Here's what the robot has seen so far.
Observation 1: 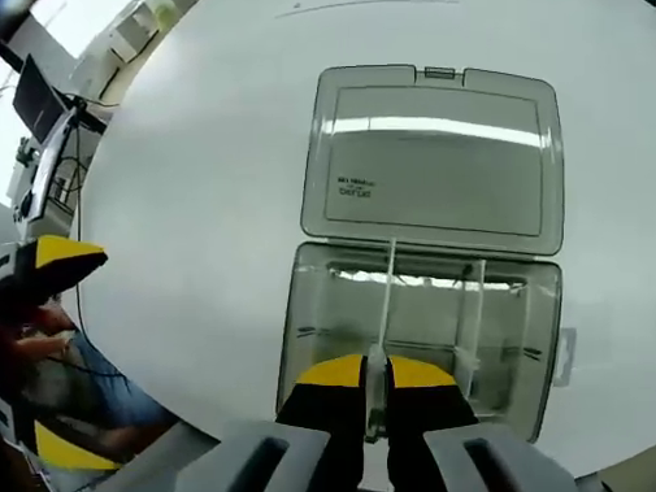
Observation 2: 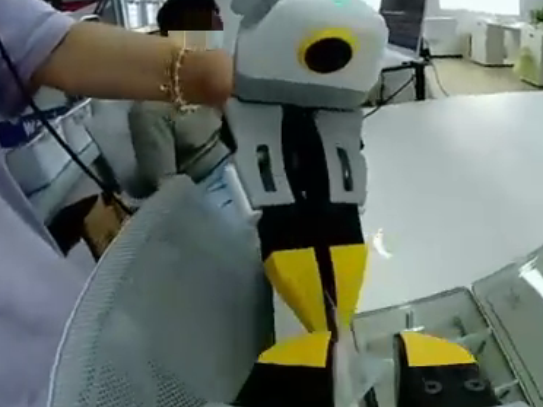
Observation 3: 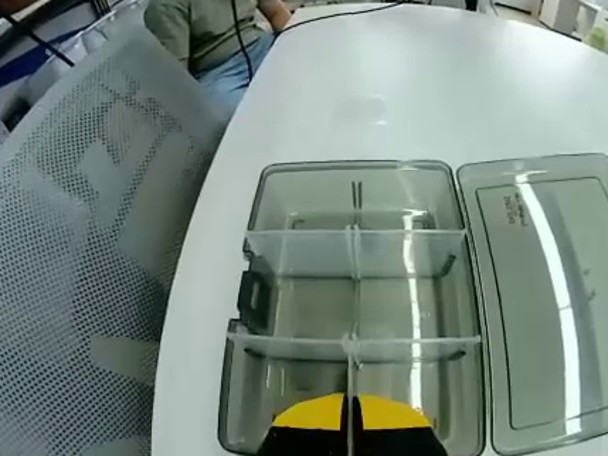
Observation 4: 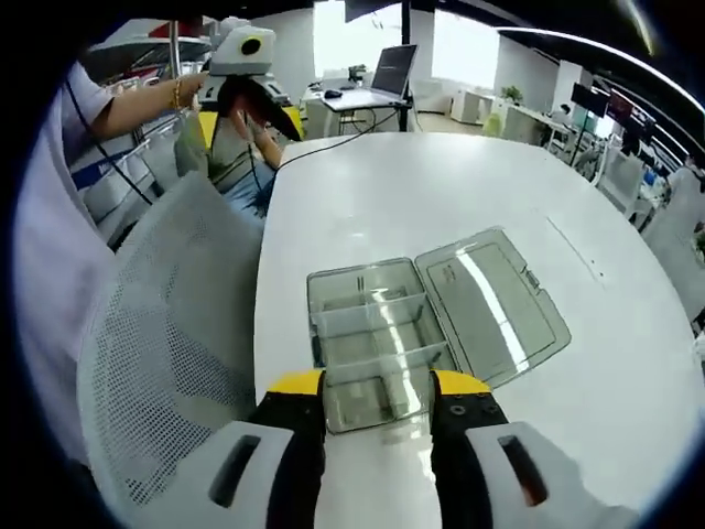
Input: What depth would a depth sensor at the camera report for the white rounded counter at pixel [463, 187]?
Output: Roughly 0.460 m
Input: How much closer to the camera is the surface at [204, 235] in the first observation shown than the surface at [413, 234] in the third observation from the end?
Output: 0.115 m
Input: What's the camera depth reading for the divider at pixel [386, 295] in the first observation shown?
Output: Roughly 0.182 m
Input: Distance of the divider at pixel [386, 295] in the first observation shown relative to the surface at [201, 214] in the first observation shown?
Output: Roughly 0.200 m
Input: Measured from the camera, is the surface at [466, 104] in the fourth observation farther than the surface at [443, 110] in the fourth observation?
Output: No
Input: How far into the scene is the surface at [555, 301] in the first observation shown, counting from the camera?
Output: Roughly 0.111 m
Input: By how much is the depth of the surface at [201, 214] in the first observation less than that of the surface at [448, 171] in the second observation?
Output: 0.194 m
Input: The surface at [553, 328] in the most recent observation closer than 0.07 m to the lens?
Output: No
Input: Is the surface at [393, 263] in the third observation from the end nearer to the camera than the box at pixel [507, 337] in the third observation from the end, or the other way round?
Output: The box at pixel [507, 337] in the third observation from the end
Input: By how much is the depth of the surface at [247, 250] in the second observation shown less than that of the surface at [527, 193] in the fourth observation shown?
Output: 0.082 m
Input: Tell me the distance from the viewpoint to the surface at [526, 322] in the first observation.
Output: Roughly 0.151 m
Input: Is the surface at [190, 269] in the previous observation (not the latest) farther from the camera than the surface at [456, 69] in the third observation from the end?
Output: No
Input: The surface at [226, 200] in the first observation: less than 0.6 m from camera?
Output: Yes
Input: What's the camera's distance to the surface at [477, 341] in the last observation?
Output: Roughly 0.192 m
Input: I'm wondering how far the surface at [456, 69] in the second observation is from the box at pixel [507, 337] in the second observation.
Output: Roughly 4.424 m
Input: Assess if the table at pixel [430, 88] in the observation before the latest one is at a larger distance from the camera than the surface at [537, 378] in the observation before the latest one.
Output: Yes
